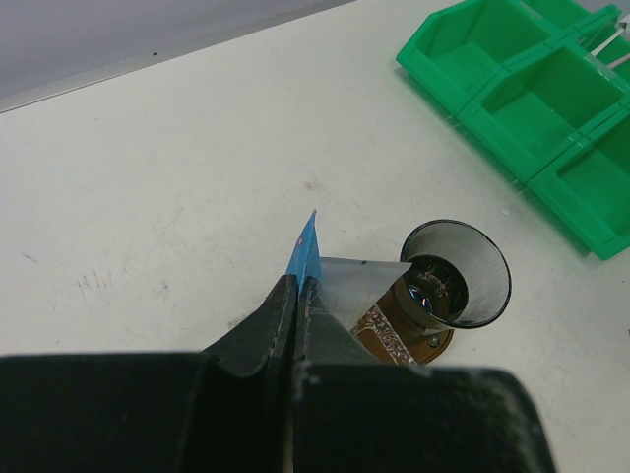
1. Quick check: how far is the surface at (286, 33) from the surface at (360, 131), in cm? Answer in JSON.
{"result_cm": 20.0}
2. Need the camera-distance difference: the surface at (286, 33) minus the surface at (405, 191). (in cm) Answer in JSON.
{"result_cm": 9.4}
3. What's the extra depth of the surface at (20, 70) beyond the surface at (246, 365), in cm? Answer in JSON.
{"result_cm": 38.8}
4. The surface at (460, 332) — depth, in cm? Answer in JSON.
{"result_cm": 39.7}
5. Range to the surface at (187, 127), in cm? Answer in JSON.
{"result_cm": 46.3}
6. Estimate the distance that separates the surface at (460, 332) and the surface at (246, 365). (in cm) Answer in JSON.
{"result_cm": 37.5}
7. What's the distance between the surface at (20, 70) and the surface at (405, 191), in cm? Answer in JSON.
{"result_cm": 48.1}
